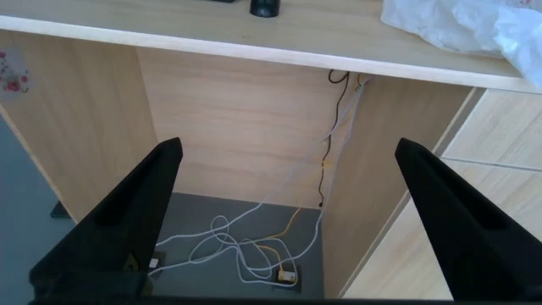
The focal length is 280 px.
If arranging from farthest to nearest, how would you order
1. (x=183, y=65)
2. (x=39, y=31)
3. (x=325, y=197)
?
(x=325, y=197) > (x=183, y=65) > (x=39, y=31)

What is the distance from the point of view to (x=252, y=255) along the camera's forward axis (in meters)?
1.130

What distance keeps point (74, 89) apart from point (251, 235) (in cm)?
81.7

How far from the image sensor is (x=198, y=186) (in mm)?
1253

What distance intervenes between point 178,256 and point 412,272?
0.835 meters

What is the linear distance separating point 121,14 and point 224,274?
93.0 cm

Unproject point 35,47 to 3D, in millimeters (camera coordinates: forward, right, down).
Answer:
(525, -448, -213)

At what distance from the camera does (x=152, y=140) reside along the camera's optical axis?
1036 mm

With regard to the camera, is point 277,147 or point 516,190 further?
point 277,147

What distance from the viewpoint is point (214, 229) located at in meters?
1.191

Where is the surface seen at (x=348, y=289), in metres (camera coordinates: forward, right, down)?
(0.815, 0.222, 0.377)

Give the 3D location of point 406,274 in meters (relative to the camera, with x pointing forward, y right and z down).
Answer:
(0.732, 0.352, 0.299)

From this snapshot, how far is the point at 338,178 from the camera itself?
1.046 metres

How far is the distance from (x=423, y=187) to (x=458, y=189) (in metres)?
0.014

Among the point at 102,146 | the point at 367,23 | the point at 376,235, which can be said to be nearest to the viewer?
the point at 367,23

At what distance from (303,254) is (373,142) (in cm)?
61.0

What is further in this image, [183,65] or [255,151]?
[255,151]

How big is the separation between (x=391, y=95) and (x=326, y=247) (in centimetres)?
68.2

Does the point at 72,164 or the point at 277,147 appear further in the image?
the point at 277,147

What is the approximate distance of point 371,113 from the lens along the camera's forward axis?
2.543ft

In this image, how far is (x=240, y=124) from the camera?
39.81 inches

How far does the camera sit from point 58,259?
6.8cm

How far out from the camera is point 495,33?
32.5 centimetres
